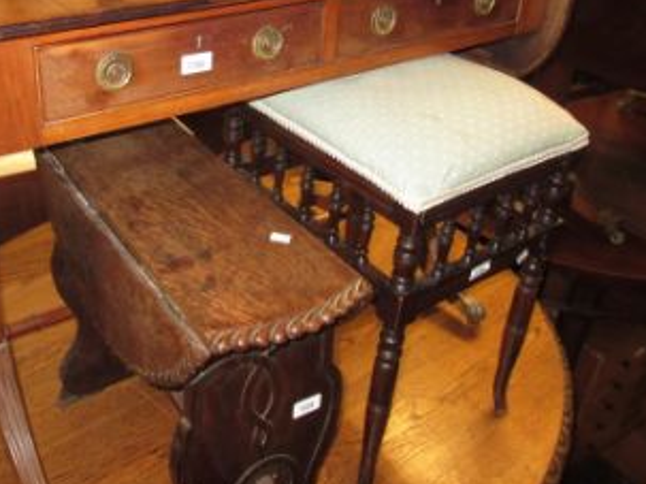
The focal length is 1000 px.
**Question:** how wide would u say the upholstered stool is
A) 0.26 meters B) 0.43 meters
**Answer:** B

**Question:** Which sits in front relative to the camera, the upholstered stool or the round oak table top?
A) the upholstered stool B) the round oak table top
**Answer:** A

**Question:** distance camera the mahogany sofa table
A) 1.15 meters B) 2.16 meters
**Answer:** A

